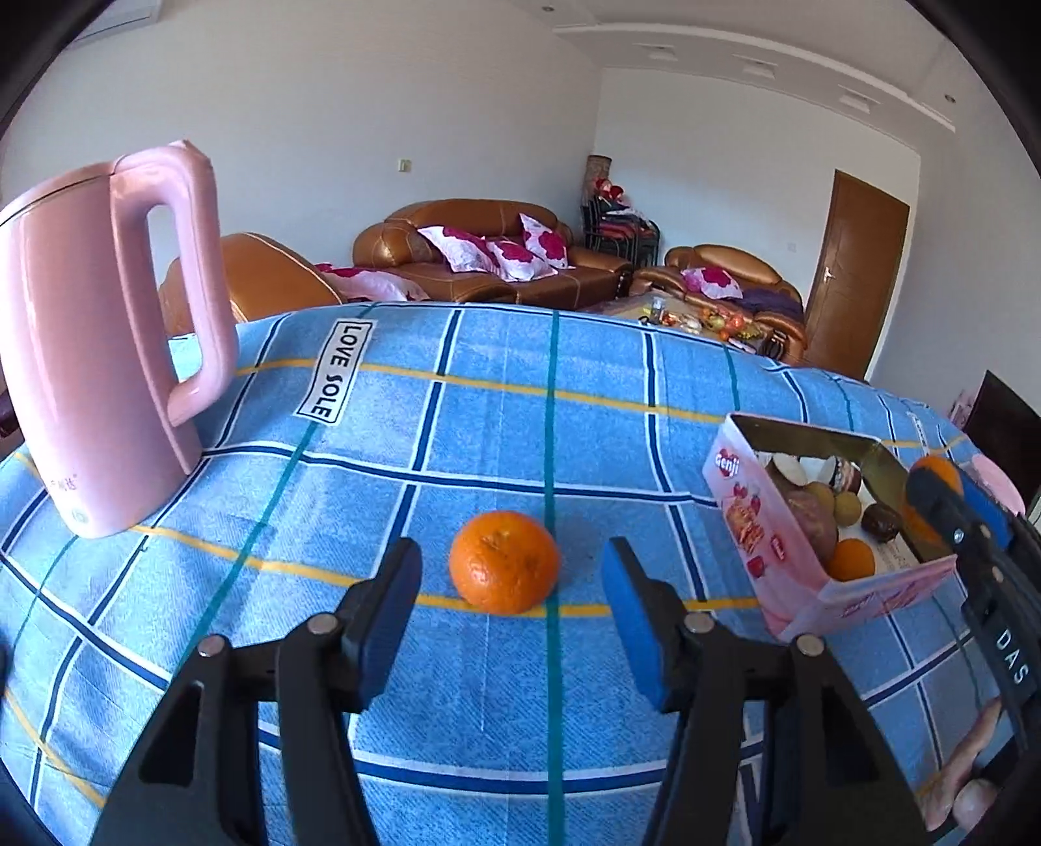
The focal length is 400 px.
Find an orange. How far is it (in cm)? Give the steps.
Pixel: (504, 562)
Edge pixels: (449, 562), (559, 562)
Size in pixels = 559 - 449 = 110 px
Physical size: about 4.8 cm
Depth = focal length * physical size / size in pixels = 400 * 4.8 / 110 = 17.5 cm
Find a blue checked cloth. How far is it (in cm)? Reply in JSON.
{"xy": [576, 421], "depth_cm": 27.5}
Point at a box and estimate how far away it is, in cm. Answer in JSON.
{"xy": [797, 595], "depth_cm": 14.3}
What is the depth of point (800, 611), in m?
0.139
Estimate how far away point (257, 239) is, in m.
0.857
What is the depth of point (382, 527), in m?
0.196
